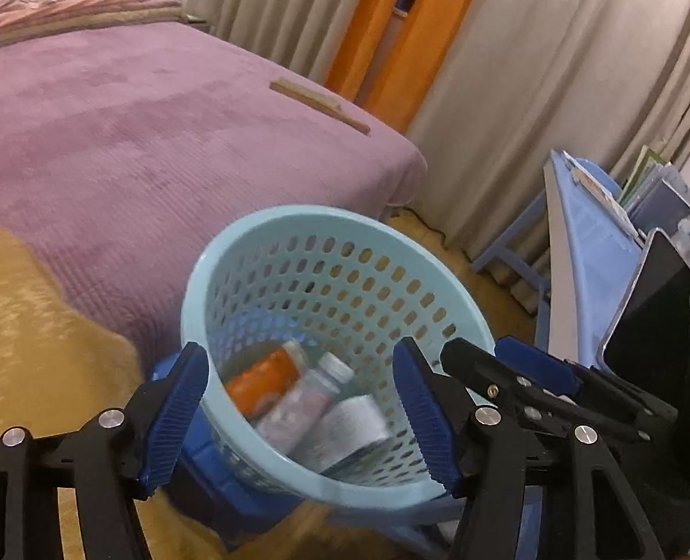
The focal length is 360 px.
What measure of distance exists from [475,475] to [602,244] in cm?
81.7

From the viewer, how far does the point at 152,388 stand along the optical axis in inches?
3.36

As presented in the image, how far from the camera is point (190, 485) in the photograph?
364 mm

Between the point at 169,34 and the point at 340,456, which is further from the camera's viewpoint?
the point at 169,34

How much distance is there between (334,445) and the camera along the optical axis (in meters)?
0.340

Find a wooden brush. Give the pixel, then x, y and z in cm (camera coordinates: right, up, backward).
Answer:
[318, 104], at (-6.8, 52.0, -97.6)

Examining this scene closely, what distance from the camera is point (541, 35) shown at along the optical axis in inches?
42.38

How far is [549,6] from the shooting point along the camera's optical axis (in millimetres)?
983

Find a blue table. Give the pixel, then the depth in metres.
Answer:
(592, 256), 0.554 metres

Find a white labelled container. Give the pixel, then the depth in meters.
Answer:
(356, 424), 0.339 meters

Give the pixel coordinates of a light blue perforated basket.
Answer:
[336, 244]

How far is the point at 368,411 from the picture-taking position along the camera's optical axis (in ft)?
1.139

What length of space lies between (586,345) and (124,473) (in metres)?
0.443

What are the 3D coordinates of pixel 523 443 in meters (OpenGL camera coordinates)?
(0.043, -0.038, -0.070)

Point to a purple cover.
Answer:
[115,134]

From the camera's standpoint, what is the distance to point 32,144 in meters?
0.430

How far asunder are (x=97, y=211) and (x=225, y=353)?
0.961 feet

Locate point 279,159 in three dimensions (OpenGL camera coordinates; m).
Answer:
(-0.132, 0.247, -0.698)

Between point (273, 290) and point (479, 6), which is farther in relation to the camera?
point (479, 6)

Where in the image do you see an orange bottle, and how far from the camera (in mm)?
(264, 381), 397 mm

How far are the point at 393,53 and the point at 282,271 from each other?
1.575 meters

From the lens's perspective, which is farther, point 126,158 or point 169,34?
point 169,34

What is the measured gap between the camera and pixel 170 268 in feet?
1.382
